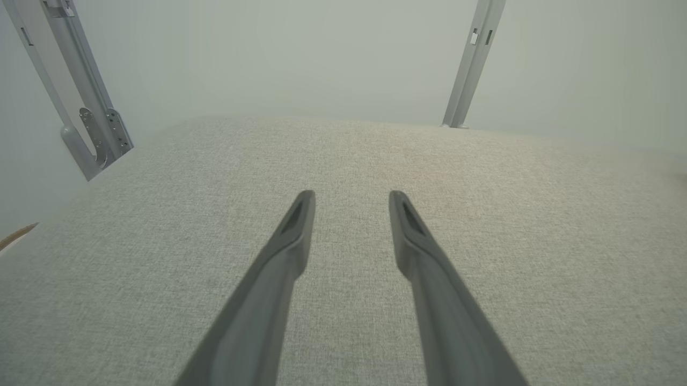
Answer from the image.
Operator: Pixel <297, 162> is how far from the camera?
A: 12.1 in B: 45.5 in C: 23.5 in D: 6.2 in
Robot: A
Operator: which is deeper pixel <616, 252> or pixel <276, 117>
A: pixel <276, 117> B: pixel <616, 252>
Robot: A
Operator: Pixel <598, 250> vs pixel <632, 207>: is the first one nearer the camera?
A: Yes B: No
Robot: A
